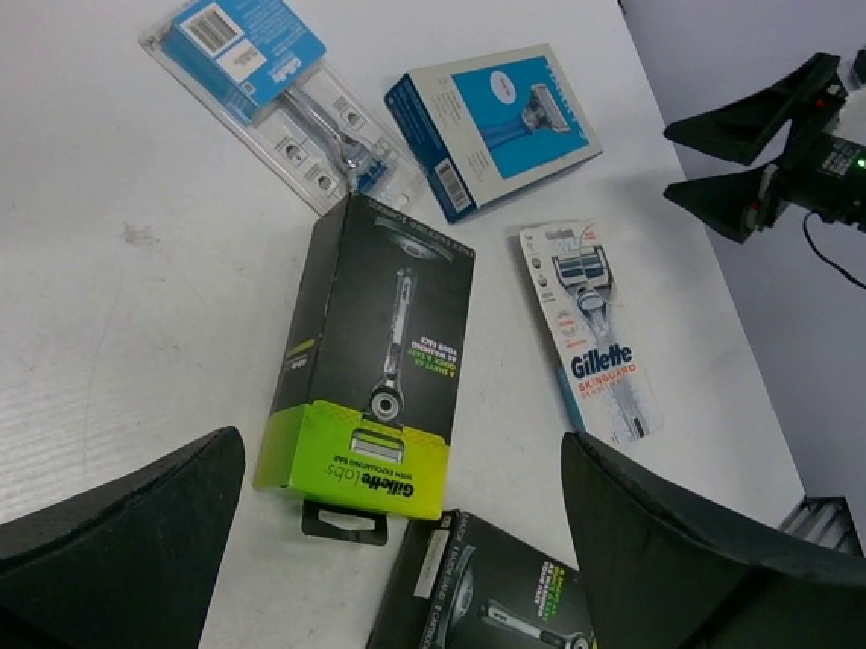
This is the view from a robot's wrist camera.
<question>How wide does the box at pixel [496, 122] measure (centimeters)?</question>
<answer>The real width of the box at pixel [496, 122] is roughly 10.9 cm.</answer>
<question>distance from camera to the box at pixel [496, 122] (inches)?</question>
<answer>The camera sees the box at pixel [496, 122] at a depth of 18.8 in.</answer>
